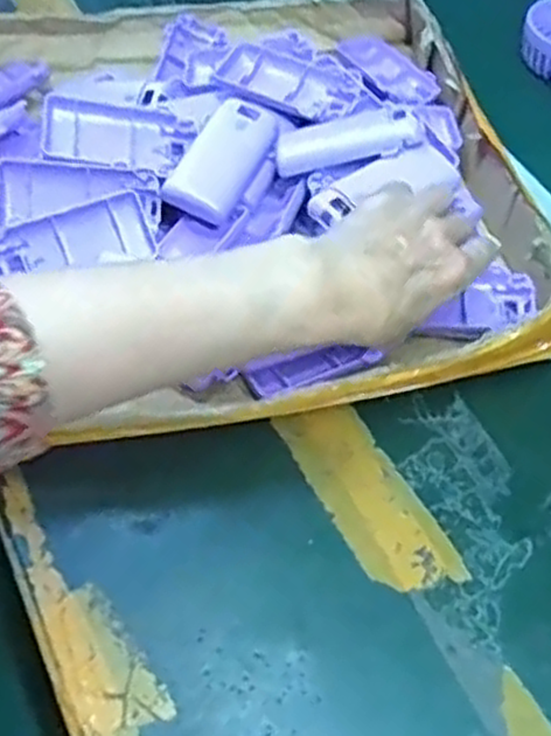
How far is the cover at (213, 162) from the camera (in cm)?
52.4
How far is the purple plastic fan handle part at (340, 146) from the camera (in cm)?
52.0
